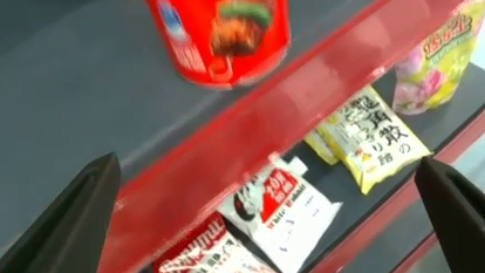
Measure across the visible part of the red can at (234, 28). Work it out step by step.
True size ≈ 6.2 cm
Opposite edges: (157, 28), (288, 28)
Apparent size = 288 − 157 = 131 px
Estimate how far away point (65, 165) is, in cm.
18.6
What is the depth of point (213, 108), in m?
0.19
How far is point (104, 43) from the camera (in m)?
0.23
